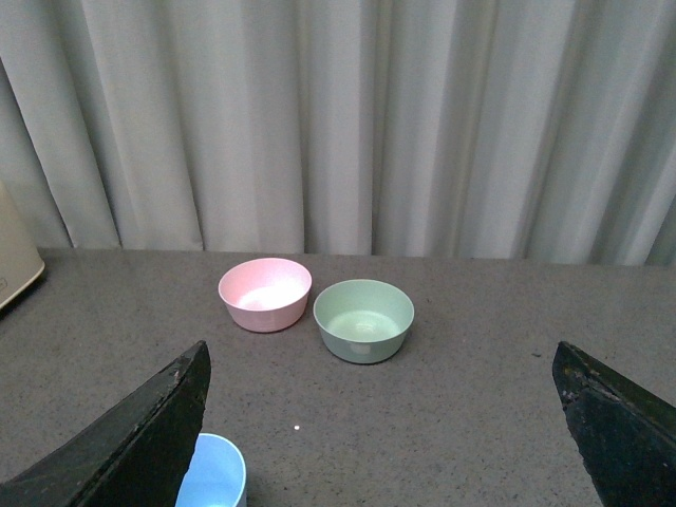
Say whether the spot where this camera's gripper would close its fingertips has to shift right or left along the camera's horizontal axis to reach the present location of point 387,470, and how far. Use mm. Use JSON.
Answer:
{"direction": "right", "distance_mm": 35}

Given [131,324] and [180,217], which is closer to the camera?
[131,324]

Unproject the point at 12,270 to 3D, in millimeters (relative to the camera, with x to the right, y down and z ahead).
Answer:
(-444, 17, 566)

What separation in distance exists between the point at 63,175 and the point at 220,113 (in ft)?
0.86

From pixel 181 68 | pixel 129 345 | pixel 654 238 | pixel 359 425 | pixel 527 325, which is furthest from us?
pixel 654 238

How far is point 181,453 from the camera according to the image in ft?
0.28

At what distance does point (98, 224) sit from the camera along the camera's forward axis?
27.00 inches

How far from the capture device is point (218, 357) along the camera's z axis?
1.610 feet

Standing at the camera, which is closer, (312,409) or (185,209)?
(312,409)

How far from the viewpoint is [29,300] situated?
589 millimetres

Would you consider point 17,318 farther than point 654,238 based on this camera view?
No

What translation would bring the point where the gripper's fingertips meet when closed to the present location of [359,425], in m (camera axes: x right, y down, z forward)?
(0.013, 0.140, 0.310)

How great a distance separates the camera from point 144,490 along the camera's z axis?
0.07m

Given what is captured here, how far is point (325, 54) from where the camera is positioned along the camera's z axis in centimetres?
56.3

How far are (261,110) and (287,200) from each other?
14.3 cm

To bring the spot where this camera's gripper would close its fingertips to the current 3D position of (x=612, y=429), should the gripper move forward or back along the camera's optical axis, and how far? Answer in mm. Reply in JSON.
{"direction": "back", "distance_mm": 20}

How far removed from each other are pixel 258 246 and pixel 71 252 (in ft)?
1.03

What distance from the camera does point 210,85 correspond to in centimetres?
58.0

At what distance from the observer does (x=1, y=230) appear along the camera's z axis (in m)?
0.55

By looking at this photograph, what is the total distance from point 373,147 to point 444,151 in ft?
0.35

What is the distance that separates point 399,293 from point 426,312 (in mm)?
66

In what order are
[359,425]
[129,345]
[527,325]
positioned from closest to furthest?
[359,425] < [129,345] < [527,325]

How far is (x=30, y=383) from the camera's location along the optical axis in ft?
1.50

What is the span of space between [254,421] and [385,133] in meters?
0.45

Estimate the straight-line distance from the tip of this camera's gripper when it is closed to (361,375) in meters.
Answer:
0.38

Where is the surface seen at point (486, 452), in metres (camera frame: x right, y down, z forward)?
(0.136, 0.179, 0.385)

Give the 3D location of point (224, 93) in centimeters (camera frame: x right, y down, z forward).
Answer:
(-15.8, -22.9, 58.0)
